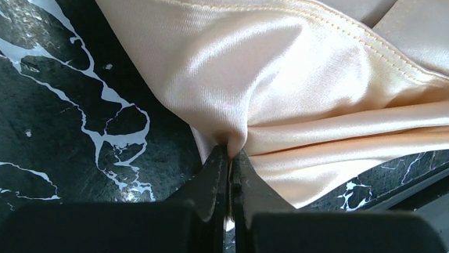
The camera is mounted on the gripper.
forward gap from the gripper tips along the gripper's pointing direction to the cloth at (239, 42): 0.7 in
